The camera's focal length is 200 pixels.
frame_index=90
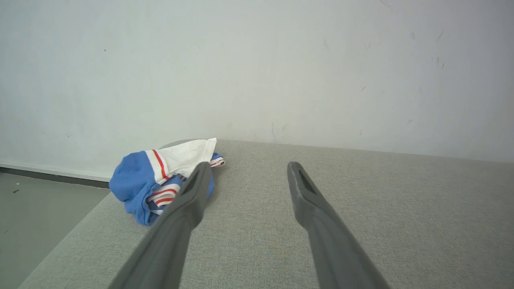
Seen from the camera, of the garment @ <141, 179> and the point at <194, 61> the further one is the point at <194, 61>.
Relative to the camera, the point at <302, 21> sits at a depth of 48 cm.
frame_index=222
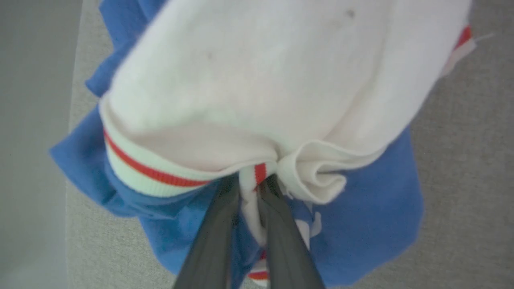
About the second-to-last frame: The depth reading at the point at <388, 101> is 54 cm.
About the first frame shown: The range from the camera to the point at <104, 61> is 60 cm.
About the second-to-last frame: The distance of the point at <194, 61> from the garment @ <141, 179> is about 41 cm.
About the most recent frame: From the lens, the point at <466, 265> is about 10 cm away.
